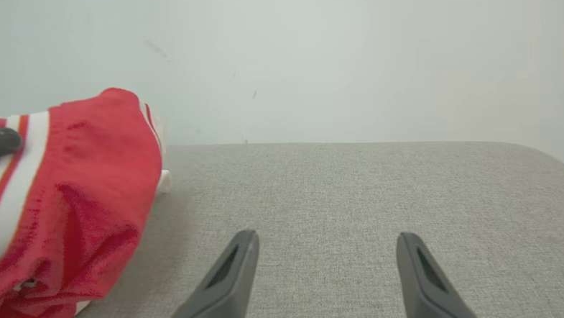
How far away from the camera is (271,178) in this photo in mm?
340

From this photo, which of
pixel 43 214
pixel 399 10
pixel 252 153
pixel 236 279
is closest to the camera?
pixel 236 279

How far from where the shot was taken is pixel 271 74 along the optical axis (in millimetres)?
649

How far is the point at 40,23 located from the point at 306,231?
62.0 centimetres

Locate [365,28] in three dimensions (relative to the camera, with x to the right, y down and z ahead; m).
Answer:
(0.139, -0.217, 0.597)

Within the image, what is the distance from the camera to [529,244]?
0.790ft

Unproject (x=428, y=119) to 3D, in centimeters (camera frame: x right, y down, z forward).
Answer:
(28.3, -7.7, 66.6)

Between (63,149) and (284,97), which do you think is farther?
(284,97)

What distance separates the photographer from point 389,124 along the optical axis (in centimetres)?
67.8

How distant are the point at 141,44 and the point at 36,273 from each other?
1.794 feet

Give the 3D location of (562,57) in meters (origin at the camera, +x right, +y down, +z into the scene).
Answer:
(0.505, -0.186, 0.588)

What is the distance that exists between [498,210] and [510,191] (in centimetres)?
4.6

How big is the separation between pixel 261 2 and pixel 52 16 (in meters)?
0.340

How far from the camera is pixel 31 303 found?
179mm

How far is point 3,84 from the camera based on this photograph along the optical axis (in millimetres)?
695

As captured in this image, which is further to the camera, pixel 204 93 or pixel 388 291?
pixel 204 93

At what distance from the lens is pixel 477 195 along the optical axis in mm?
304

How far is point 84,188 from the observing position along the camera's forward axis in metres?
0.177

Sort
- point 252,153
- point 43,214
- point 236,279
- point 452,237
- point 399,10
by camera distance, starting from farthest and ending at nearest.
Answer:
point 399,10 → point 252,153 → point 452,237 → point 43,214 → point 236,279

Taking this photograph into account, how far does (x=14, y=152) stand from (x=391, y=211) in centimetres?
24.0

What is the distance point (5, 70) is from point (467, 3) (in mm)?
795

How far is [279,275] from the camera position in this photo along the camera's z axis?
223 millimetres

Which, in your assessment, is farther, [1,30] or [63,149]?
[1,30]
